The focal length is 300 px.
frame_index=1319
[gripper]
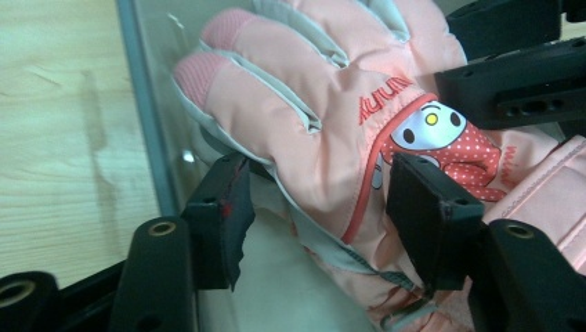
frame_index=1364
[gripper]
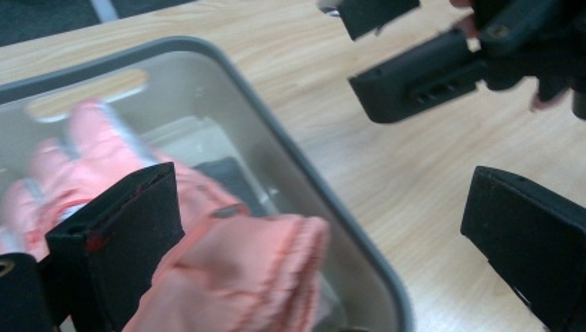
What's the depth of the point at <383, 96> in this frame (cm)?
10.2 centimeters
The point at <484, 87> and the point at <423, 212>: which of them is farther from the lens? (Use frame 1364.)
the point at <484, 87>
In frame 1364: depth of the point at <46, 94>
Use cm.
20.7 centimeters
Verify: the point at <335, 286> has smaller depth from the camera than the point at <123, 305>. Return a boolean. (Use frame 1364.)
false
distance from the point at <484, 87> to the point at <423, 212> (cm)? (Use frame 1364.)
22.2 centimeters
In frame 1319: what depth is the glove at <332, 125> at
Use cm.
10.0 centimeters
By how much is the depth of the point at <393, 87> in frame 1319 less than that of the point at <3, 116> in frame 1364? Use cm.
10.3 centimeters
